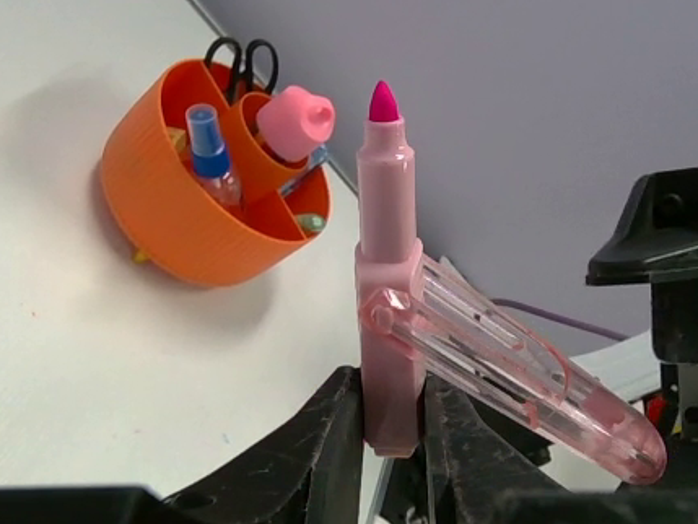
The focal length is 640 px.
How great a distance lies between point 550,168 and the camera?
724 millimetres

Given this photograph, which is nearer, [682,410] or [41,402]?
[682,410]

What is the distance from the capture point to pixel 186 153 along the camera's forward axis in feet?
1.355

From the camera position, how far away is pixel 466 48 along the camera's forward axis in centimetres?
68.2

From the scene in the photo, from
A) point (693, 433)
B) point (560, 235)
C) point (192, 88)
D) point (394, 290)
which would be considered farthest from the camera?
point (560, 235)

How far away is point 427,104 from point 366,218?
63.3cm

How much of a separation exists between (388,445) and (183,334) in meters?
0.350

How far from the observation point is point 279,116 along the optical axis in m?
0.422

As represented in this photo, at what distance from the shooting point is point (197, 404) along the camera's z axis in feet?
1.440

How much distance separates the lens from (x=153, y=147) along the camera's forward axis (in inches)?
16.10

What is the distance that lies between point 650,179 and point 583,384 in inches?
3.13

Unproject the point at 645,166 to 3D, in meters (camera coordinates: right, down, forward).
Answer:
(0.332, -0.108, 0.691)

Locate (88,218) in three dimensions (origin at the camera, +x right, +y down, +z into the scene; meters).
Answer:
(-0.174, -0.028, 0.451)

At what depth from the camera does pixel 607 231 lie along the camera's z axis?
743 mm

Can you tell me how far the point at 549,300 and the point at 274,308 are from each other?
16.73 inches

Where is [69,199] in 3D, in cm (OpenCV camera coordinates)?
(-18.4, -4.0, 44.7)

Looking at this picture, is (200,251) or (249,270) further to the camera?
(249,270)

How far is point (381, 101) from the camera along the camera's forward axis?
0.376 feet

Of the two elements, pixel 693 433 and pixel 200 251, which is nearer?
pixel 693 433

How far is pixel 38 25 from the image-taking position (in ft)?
1.654

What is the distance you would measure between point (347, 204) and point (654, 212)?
540 millimetres

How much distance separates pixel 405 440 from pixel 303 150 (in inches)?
12.75

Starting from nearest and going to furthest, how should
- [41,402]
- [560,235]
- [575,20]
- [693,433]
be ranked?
[693,433], [41,402], [575,20], [560,235]
